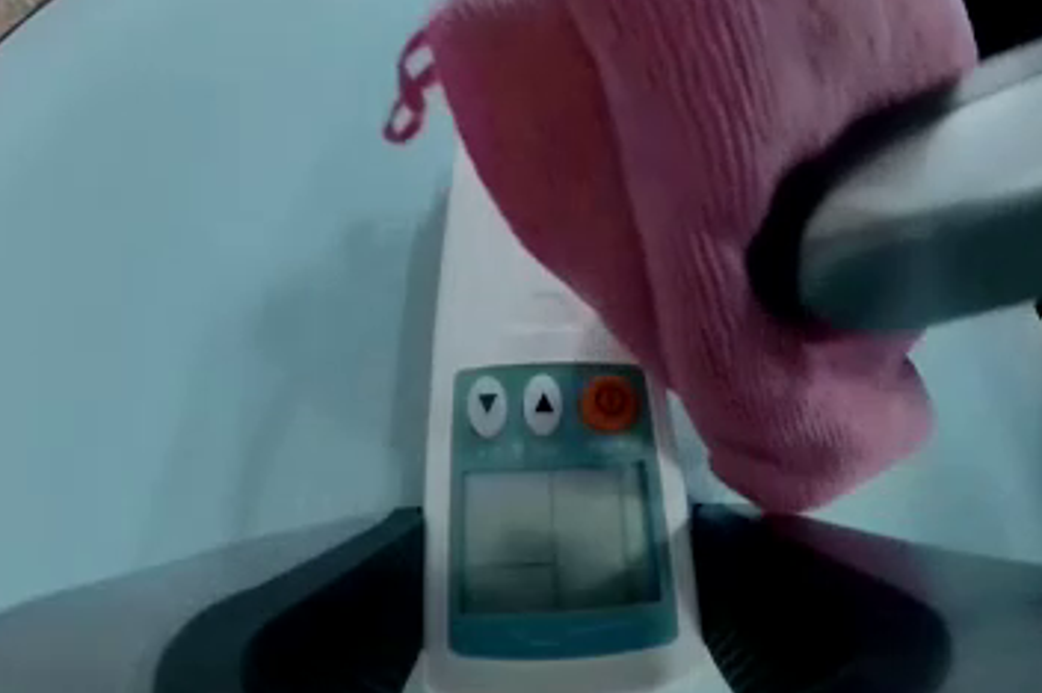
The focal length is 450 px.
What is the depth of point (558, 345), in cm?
7.7
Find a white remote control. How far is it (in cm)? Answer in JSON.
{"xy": [549, 510], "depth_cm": 6.6}
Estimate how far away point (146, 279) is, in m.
0.12
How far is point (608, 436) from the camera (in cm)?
7.1
